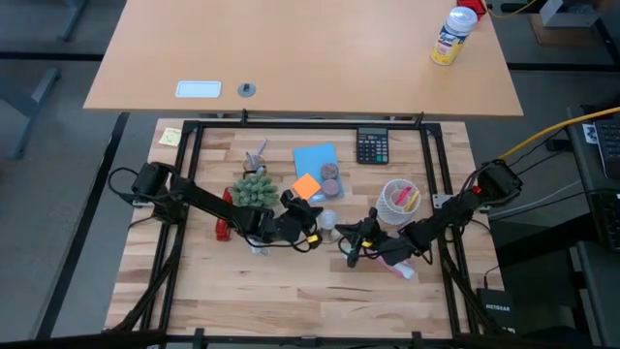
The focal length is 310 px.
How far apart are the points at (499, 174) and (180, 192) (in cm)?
70.0
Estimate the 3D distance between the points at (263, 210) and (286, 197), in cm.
11.2
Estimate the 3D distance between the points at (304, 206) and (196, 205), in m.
0.27
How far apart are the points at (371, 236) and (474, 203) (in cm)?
25.5
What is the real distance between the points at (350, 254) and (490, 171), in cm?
39.2
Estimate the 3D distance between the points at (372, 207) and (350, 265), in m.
0.18
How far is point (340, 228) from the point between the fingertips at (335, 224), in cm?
2.4
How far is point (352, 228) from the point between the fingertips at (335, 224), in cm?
5.1
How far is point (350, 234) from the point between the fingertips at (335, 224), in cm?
6.1
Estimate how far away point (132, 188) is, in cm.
67.6
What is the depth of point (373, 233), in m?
0.82
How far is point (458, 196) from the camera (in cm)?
70.0
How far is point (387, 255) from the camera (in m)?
0.75
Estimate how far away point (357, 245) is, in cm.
86.0
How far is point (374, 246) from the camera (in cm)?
84.1
